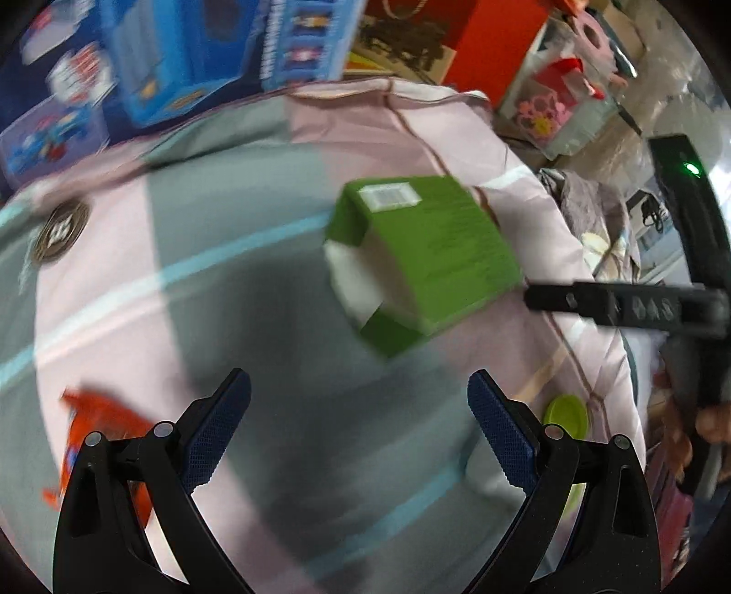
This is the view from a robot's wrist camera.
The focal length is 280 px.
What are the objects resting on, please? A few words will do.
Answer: A striped cloth
Identify whichever of the round lime-green lid @ column 565, row 416 and the spot at column 284, row 416 lies farther from the camera.
Answer: round lime-green lid @ column 565, row 416
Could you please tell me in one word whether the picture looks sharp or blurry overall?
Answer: Blurry
How far would I have to move to get from the spot at column 548, row 368 to the round lime-green lid @ column 565, row 416 in a straight line? Measure in inches.
Answer: 2.0
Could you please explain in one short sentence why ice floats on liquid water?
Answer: Ice floats because water expands as it freezes, making ice less dense than liquid water.
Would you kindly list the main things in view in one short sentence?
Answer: There is a green carton, a crinkled orange-red item, a lime-green round object, a dark round object, a black gripper and some colourful packaging in the background.
What is the distance between the camera and the green carton @ column 425, row 261? Measure in inches.
Answer: 5.5
Relative to the camera, is the spot at column 489, row 415 farther off than the spot at column 309, row 401?
Answer: No.
